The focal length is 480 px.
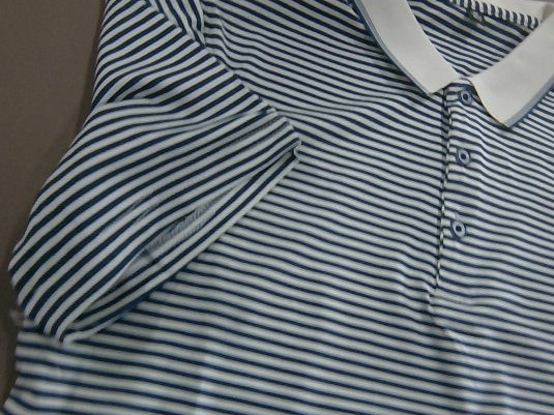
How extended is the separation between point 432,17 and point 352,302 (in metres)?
0.228

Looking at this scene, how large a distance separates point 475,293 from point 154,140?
0.200m

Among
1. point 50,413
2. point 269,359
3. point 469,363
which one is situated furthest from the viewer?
point 469,363

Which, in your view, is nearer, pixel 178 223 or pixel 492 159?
pixel 178 223

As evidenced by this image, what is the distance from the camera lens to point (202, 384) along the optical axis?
0.222 meters

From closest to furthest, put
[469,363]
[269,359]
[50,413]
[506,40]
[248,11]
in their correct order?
1. [50,413]
2. [269,359]
3. [469,363]
4. [248,11]
5. [506,40]

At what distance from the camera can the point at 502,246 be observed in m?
0.297

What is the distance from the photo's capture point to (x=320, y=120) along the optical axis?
29.2cm

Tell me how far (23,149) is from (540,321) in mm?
305

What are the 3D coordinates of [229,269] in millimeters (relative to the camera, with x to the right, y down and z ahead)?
(-24, 31, 243)

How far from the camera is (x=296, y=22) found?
0.320m

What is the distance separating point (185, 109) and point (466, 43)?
22.7 centimetres

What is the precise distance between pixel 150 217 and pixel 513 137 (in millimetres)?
257

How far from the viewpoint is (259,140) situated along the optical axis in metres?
0.268

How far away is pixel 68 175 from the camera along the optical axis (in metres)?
0.228

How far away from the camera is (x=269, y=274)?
24.7 cm

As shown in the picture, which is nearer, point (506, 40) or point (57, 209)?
point (57, 209)

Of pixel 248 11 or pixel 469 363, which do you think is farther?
pixel 248 11

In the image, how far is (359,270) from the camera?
262 mm

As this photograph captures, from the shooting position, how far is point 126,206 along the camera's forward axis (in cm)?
23.2

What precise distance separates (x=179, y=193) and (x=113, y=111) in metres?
0.052

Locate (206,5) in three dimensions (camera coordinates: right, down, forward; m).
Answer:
(-0.043, -0.124, 0.300)

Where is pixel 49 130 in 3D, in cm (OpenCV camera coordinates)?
(-11.5, -3.9, 25.0)
